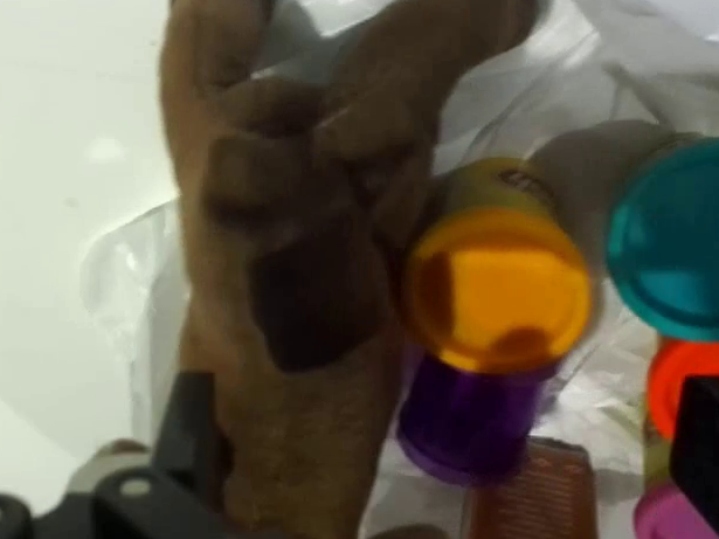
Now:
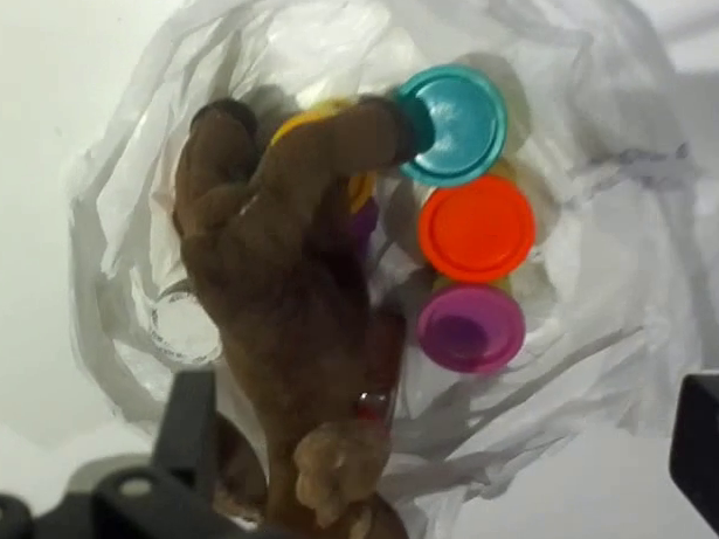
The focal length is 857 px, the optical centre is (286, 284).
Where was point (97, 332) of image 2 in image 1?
hidden
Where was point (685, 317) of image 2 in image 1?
out of view
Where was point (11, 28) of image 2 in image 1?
out of view
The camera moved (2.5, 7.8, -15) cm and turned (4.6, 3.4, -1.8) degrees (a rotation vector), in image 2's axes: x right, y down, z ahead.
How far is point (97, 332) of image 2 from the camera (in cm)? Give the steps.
In image 1: hidden, so can't triangulate
Depth ≈ 43.0 cm
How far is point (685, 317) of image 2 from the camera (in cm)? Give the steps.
In image 1: out of view, so can't triangulate
Depth ≈ 38.9 cm
